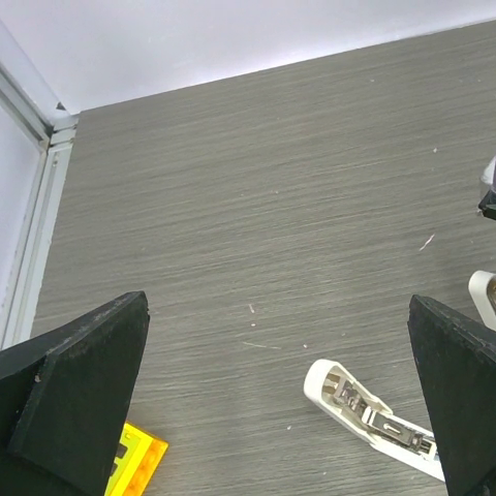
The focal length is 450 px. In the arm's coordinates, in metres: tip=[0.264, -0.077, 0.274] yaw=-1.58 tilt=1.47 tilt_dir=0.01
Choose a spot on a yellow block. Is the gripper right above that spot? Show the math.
Yellow block: pixel (141, 448)
Going straight down, the gripper lands at: (334, 450)
Error right in the picture ≈ -0.154 m
Error up in the picture ≈ 0.001 m
Picture right, in the arm's axes = (cos(yaw), sin(yaw)) = (cos(-1.58), sin(-1.58)) = (-0.009, -1.000)
Picture up, in the arm's axes = (-sin(yaw), cos(yaw)) = (1.000, -0.009)
Move = error right × picture right + error up × picture up = -0.154 × (-0.009, -1.000) + 0.001 × (1.000, -0.009) = (0.002, 0.154) m
Goal = tip + move = (0.264, -0.077) + (0.002, 0.154) = (0.266, 0.077) m
Distance to move = √(0.002² + 0.154²) = 0.154 m
Lined up (within 0.02 m)? 0.154 ≥ 0.02, so no
